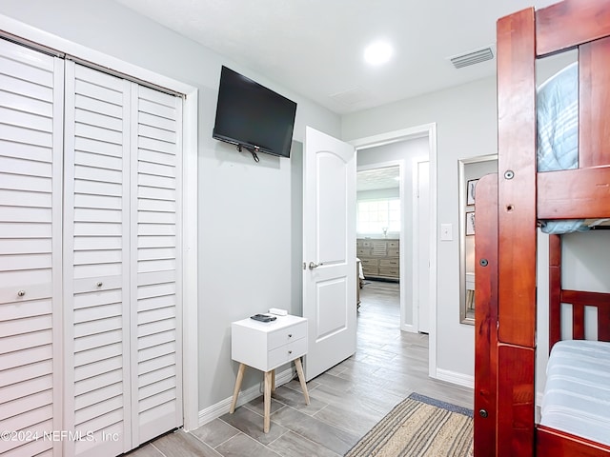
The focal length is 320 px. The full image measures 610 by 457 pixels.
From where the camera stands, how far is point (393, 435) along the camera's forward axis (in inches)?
74.9

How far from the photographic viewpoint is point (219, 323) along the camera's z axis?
2.17m

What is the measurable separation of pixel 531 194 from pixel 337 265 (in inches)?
90.8

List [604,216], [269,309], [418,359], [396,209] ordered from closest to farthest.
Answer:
[604,216] → [269,309] → [418,359] → [396,209]

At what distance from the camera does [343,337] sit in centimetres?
306

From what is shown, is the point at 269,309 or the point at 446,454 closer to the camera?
the point at 446,454

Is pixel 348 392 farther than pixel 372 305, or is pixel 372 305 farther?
pixel 372 305

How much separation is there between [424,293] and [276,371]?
223 centimetres

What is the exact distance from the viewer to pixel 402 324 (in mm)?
4094

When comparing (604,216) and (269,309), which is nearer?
(604,216)

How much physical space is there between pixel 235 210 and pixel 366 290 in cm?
507

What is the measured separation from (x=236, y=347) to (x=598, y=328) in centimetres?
225

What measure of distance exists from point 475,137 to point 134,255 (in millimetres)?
2590

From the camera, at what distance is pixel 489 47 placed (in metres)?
2.08

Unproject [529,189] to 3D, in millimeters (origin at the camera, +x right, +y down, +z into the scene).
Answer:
(501, -86, 717)

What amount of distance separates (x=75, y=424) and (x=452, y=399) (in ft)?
7.68

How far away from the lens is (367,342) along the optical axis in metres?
3.62

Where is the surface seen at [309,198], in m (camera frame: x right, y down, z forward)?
(0.04, -0.25, 2.64)

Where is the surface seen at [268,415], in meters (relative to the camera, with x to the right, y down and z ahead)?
(-0.22, 1.14, 1.96)

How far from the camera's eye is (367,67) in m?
2.36

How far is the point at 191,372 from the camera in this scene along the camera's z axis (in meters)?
1.99

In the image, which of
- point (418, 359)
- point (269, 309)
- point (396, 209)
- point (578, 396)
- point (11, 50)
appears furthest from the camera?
point (396, 209)

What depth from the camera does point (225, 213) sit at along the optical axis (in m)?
2.21
